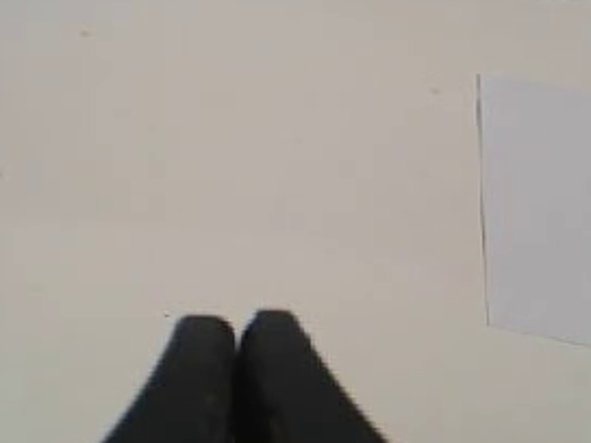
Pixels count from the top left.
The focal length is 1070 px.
Q: distance between pixel (x=516, y=33) and pixel (x=235, y=185)?
(A) 362 mm
(B) 238 mm
(C) 103 mm
(D) 156 mm
=> (B)
Give me the difference in range between pixel (x=337, y=74) and pixel (x=42, y=435), the first being farther.
(A) 211 mm
(B) 143 mm
=> (A)
How far is pixel (x=109, y=194) from me, looking through this camera?
(A) 872 mm
(B) 444 mm
=> (B)
Where along the depth axis is pixel (x=148, y=170), counting from the camera?
(A) 132 mm
(B) 304 mm
(C) 462 mm
(D) 200 mm
=> (C)
Tell me the distance between pixel (x=155, y=248) and pixel (x=42, y=435).
(A) 101 mm
(B) 955 mm
(C) 451 mm
(D) 213 mm
=> (A)
What's the distance to pixel (x=516, y=33) from the camera position?
(A) 619 mm
(B) 288 mm
(C) 907 mm
(D) 422 mm
=> (A)
Tell me how far it is between pixel (x=148, y=170) and pixel (x=337, y=74).
(A) 78 mm
(B) 136 mm
=> (B)
Compute the depth of pixel (x=235, y=185) in camera coordinates.
(A) 759 mm
(B) 1246 mm
(C) 462 mm
=> (C)
